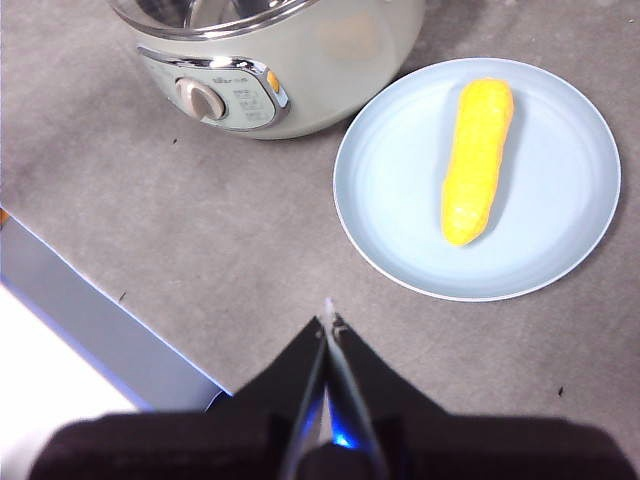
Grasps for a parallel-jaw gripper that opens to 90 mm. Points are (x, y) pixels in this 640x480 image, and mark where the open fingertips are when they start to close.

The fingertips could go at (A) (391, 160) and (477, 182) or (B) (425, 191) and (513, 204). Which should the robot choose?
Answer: B

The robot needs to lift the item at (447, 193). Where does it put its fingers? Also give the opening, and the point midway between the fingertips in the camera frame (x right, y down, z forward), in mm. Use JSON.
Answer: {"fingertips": [[436, 167], [514, 175]], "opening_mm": 57, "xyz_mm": [112, -51, 345]}

